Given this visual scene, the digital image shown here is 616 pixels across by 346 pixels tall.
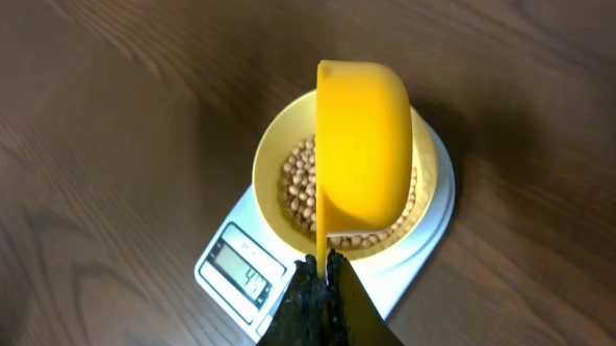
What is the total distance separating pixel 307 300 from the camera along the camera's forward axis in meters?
0.073

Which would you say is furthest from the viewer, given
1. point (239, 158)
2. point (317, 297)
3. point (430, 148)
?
point (239, 158)

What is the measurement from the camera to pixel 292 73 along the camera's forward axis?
1.158 ft

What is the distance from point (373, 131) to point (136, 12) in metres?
0.490

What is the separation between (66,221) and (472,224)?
419 millimetres

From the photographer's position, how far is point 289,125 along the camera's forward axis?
0.247m

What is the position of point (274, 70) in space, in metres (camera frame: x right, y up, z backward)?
(-0.036, 0.110, -0.361)

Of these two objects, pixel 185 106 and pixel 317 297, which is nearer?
pixel 317 297

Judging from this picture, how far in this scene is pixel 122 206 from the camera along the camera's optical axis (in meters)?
0.365

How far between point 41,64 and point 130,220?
31.3 cm

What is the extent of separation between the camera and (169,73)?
40.5cm

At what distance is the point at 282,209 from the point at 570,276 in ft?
0.682

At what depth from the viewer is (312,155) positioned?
262 millimetres

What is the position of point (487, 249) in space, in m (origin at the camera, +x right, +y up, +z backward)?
(0.136, -0.058, -0.252)

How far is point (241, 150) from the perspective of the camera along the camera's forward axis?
342 millimetres

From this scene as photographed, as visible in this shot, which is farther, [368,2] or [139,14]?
[139,14]

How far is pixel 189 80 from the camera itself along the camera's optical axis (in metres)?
0.392

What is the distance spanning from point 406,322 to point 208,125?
0.881ft

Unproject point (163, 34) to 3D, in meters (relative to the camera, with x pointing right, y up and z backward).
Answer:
(-0.183, 0.177, -0.429)

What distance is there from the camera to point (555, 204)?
0.248m

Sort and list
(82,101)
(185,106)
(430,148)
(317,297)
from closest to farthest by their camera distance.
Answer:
(317,297) → (430,148) → (185,106) → (82,101)

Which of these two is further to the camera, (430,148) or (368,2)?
(368,2)

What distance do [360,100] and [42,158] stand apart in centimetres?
47.9
